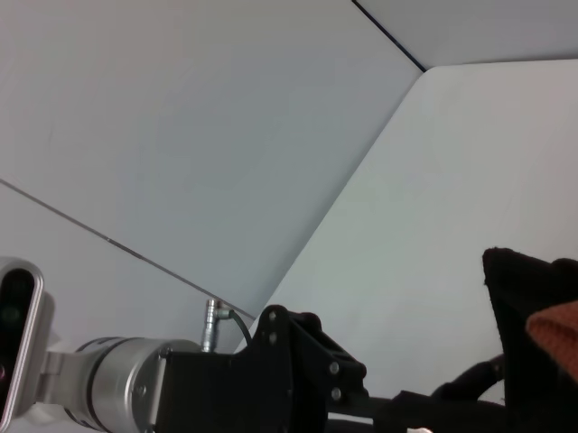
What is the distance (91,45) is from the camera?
2.012 feet

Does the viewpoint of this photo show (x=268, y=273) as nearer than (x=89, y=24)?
No

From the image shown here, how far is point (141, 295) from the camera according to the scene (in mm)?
702

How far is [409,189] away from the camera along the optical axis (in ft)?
2.020

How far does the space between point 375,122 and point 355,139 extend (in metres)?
0.039

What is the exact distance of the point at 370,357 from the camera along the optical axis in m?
0.522

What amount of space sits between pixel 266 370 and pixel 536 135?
376mm

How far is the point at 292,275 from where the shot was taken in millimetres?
710

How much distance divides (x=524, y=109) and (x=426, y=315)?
0.228 m

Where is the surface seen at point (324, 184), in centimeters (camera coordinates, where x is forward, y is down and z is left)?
(77.4, -4.7, -4.2)

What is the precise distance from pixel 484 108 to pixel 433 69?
15.2 cm

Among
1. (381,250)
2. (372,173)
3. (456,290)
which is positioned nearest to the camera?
(456,290)

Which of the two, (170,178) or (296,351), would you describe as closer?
(296,351)

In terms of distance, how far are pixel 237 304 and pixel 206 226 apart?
123mm

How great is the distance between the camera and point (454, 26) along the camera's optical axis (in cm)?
63.4

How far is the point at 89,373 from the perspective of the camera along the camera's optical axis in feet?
1.047

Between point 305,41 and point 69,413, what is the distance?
544mm

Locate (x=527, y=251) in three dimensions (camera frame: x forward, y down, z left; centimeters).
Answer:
(44.8, 2.8, -18.9)

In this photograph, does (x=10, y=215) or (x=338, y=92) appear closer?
(x=10, y=215)

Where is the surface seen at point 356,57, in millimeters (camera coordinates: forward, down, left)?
(754, -220, -84)

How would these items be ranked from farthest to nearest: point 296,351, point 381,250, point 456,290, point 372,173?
point 372,173, point 381,250, point 456,290, point 296,351

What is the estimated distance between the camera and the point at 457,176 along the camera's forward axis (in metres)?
0.565

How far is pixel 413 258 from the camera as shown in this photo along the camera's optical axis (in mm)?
548
